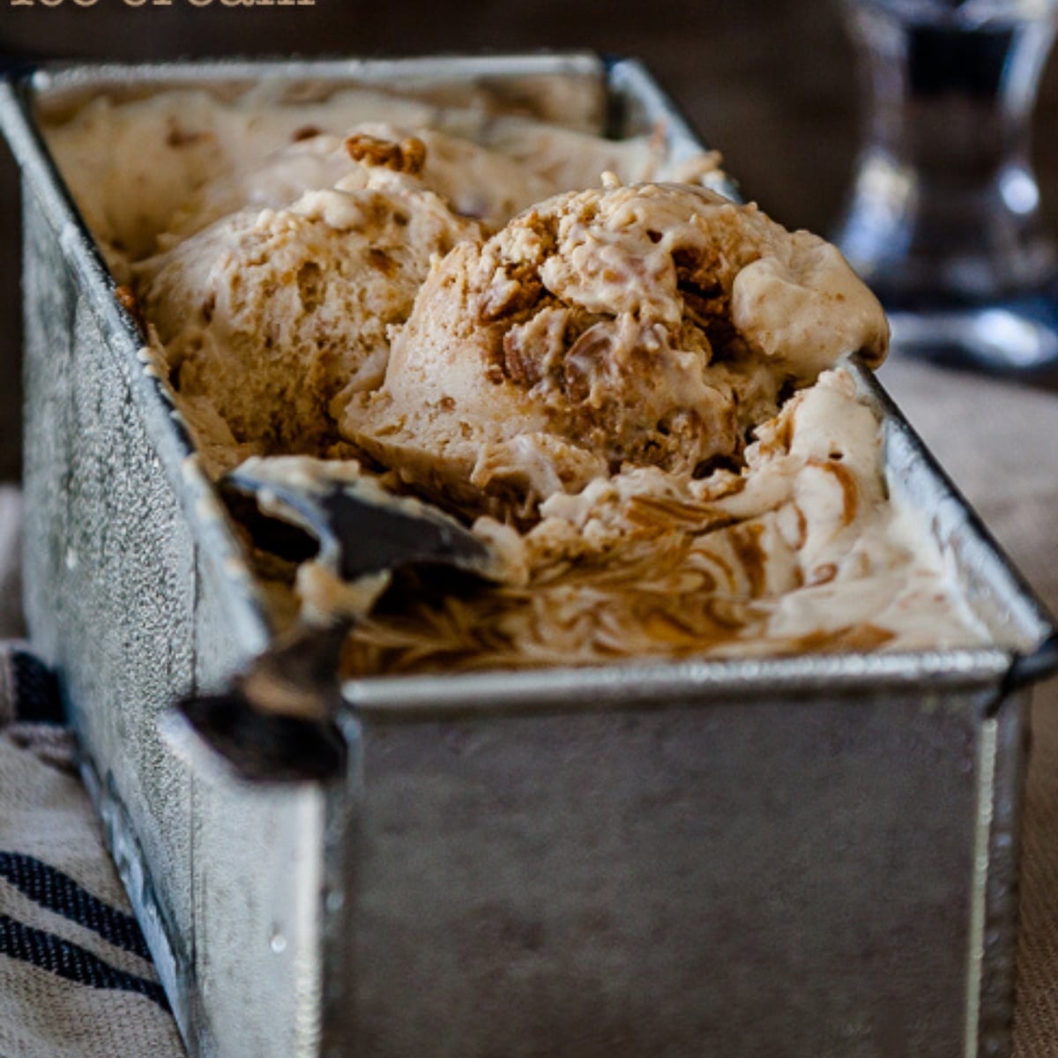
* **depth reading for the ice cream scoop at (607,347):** 45.1 centimetres.
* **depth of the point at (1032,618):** 39.2 centimetres.
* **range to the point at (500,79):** 57.8 centimetres.
